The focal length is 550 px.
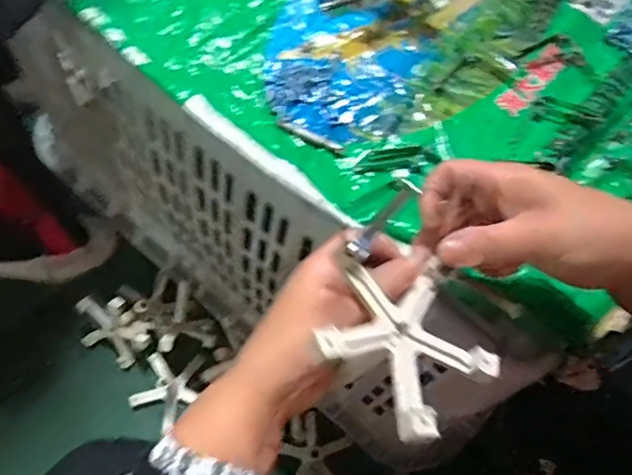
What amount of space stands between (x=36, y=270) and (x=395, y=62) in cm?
58.2

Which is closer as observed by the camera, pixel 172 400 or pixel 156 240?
pixel 172 400

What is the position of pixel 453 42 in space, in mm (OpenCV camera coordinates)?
(128, -181, 512)

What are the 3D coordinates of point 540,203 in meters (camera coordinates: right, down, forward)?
(0.124, -0.019, 0.304)

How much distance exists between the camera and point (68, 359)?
779 mm

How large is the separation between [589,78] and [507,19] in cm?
9.5

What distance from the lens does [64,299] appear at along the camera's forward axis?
0.800 m

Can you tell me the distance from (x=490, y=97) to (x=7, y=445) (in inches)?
28.54

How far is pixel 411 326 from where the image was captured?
30.1 centimetres

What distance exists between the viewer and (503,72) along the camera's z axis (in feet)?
1.650

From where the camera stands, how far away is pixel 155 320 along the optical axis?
30.39 inches

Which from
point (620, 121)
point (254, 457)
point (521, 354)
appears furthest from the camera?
point (620, 121)

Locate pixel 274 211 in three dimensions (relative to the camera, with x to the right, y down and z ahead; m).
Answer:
(-0.036, -0.023, 0.473)

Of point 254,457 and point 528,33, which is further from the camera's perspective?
point 528,33

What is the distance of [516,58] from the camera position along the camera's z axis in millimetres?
511

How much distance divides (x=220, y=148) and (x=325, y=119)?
0.307 ft

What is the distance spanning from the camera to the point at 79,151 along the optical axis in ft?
2.575

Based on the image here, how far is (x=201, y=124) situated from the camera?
451 millimetres

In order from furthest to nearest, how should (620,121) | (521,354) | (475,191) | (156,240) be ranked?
(156,240), (620,121), (521,354), (475,191)

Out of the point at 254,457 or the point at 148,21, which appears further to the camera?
the point at 148,21

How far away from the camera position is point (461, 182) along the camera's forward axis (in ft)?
1.077

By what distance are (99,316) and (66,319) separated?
93 millimetres

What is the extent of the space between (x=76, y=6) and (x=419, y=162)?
329 mm
